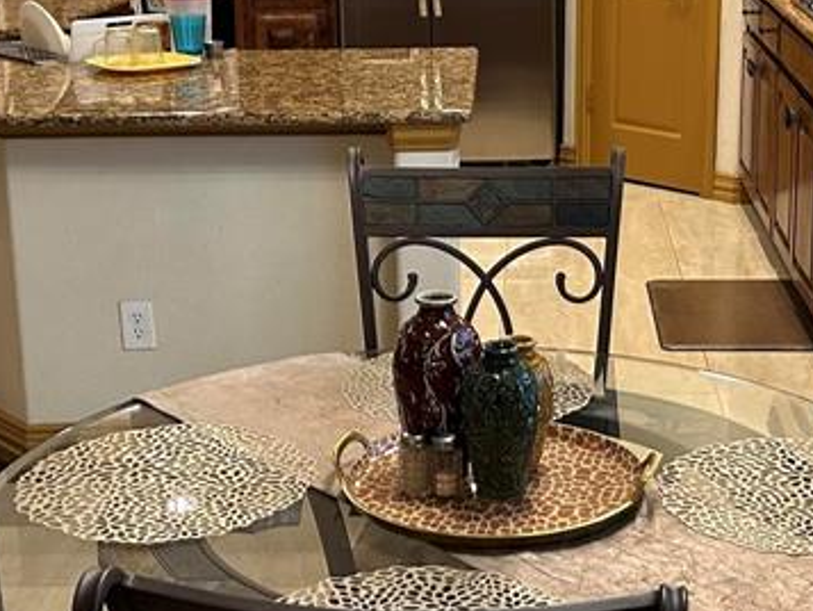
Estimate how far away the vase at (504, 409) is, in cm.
211.7
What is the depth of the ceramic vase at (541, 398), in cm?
225.8
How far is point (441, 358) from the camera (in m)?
2.095
